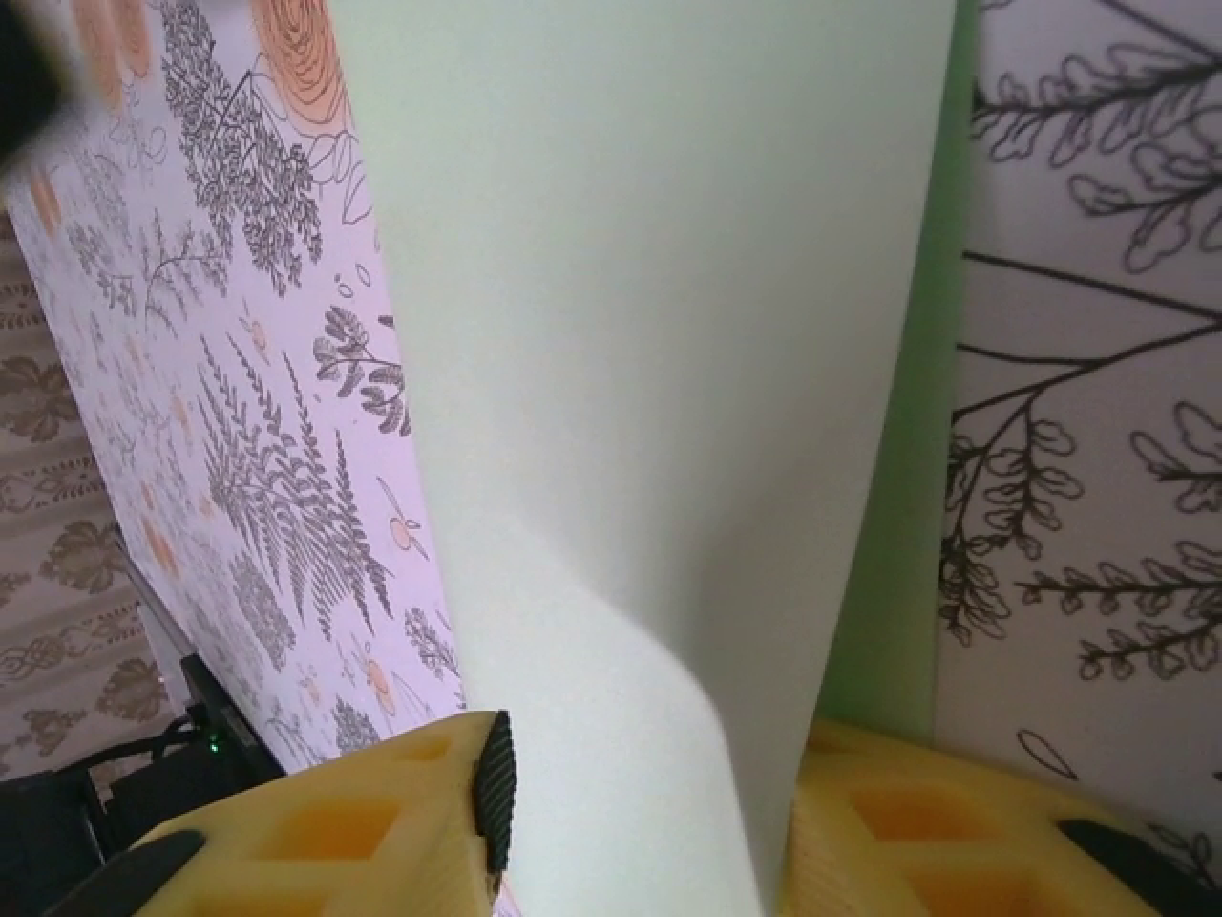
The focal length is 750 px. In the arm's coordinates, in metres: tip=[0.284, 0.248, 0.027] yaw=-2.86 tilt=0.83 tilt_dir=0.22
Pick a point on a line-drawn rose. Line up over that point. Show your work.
Line-drawn rose: at (325, 104)
Going straight down, the gripper lands at: (698, 691)
Error right in the image ≈ -0.090 m
Error up in the image ≈ 0.077 m
Image right, in the arm's axes = (cos(yaw), sin(yaw)) = (cos(-2.86), sin(-2.86)) = (-0.961, -0.278)
Image up, in the arm's axes = (-sin(yaw), cos(yaw)) = (0.278, -0.961)
Move = error right · image right + error up · image up = -0.090 · (-0.961, -0.278) + 0.077 · (0.278, -0.961) = (0.108, -0.049) m
New position = tip + move = (0.284, 0.248) + (0.108, -0.049) = (0.392, 0.199) m
Distance to move = √(0.108² + (-0.049)²) = 0.119 m
Lined up already (within 0.02 m)? 0.119 ≥ 0.02, so no
